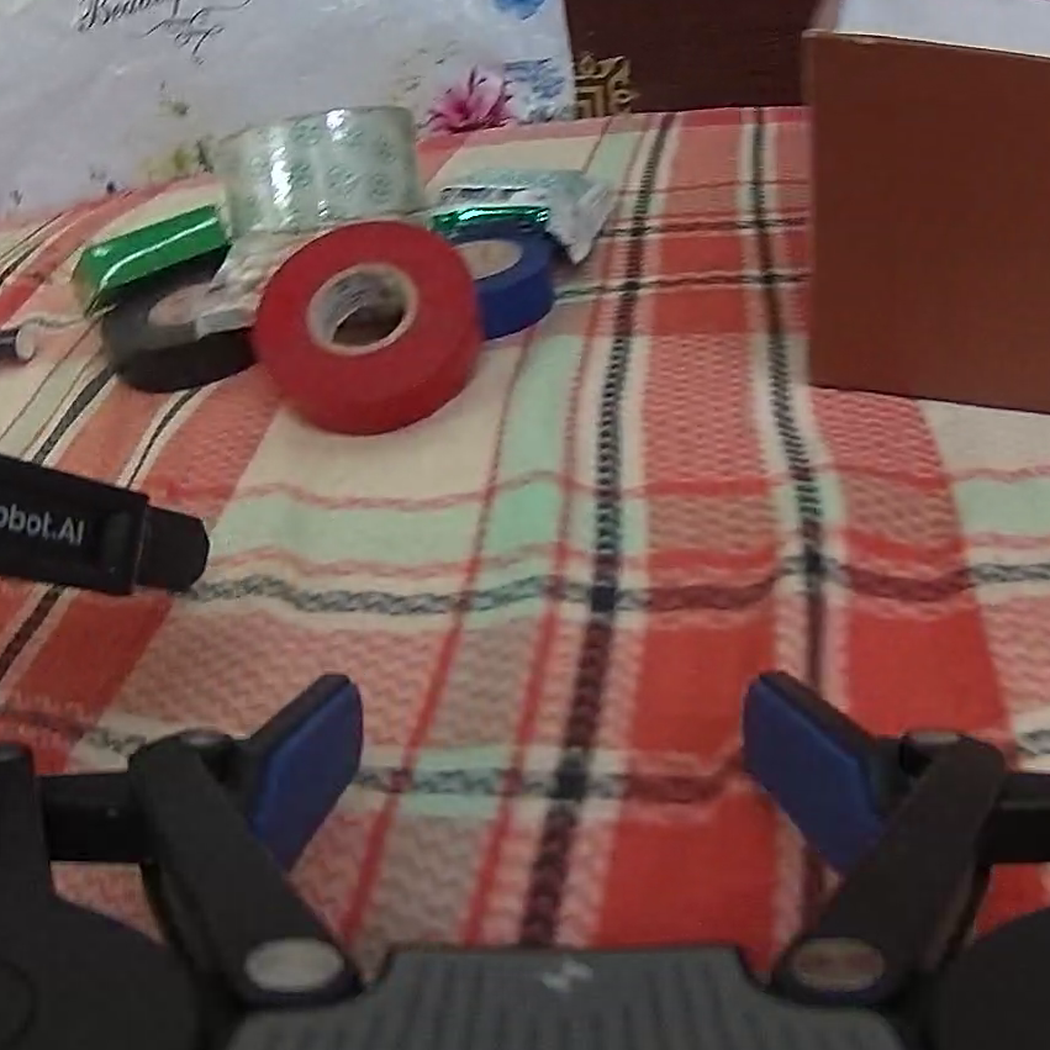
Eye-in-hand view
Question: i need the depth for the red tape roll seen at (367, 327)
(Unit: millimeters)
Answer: 283 mm.

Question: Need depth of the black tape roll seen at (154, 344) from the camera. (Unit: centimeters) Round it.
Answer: 30 cm.

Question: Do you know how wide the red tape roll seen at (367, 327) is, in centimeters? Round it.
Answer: 7 cm.

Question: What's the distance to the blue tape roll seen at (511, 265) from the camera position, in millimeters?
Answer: 310 mm.

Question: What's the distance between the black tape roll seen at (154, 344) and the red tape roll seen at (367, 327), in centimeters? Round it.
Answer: 8 cm.

